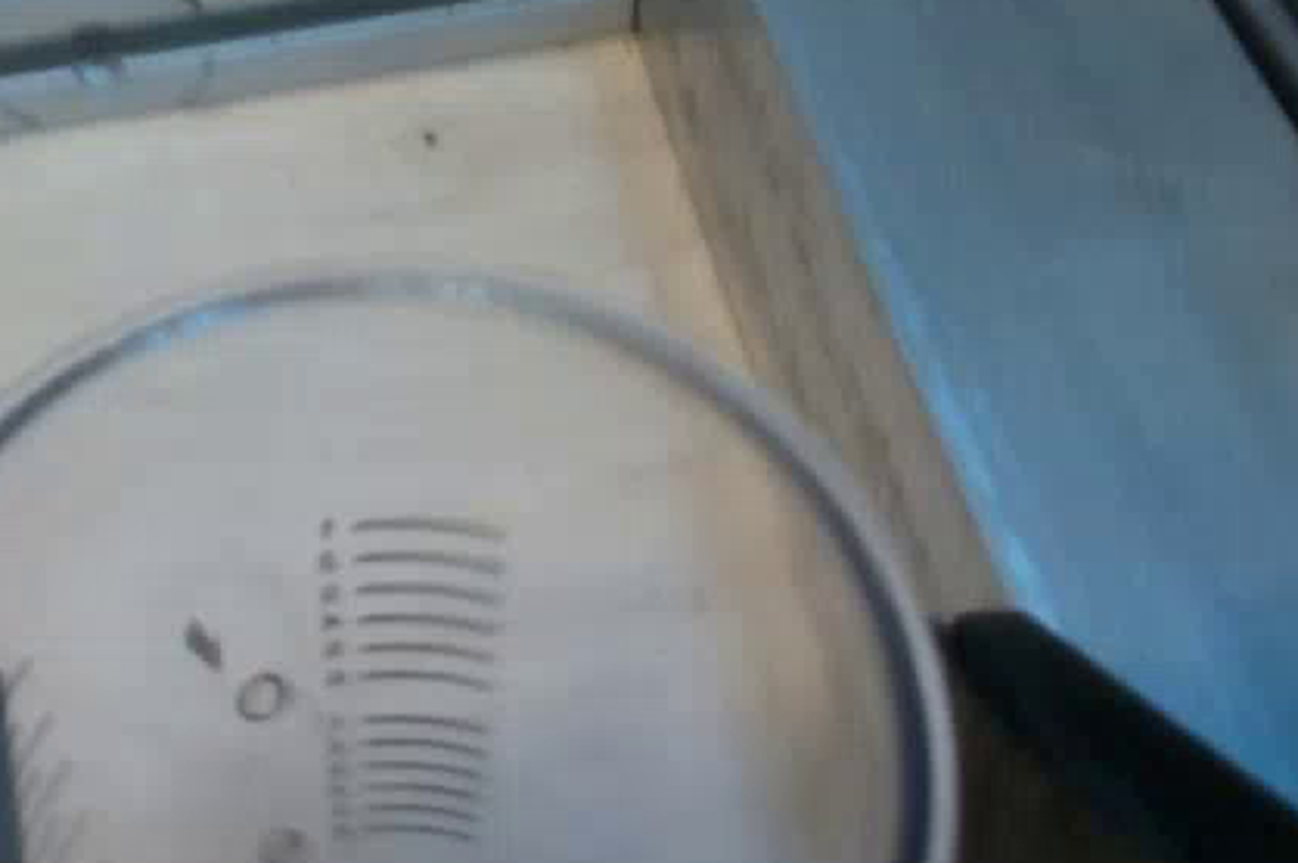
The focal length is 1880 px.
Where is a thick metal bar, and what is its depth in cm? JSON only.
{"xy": [1035, 237], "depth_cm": 19.6}
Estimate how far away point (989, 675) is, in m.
0.105
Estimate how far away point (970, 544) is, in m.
0.178
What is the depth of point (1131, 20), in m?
0.214
